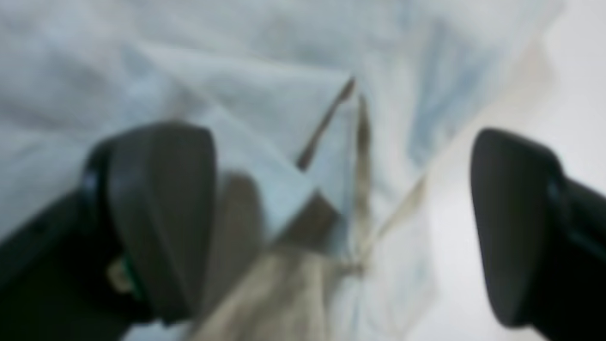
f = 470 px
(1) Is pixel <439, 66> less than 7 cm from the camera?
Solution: no
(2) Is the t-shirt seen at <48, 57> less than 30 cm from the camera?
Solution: yes
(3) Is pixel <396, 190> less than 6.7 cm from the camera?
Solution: no
